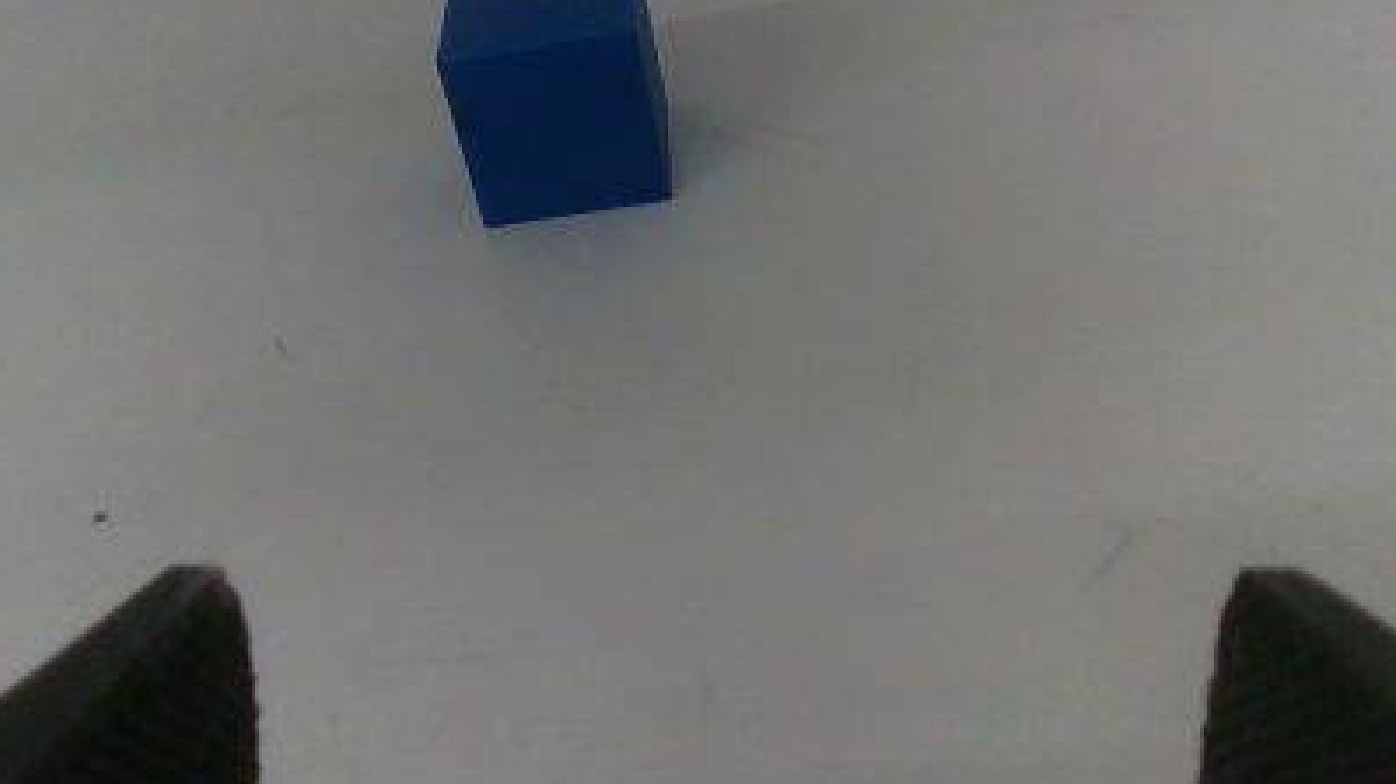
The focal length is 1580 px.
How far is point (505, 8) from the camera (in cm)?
41.5
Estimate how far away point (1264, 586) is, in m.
0.109
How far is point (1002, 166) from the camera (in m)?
0.405
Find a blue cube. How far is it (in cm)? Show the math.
Pixel: (547, 61)
Opposite edges: (448, 104), (658, 68)
Size in the image = √((658 - 448)² + (104 - 68)²) = 213 px
Actual size ≈ 5.4 cm
Depth = focal length · actual size / size in the image = 1580 · 5.4 / 213 = 40.1 cm
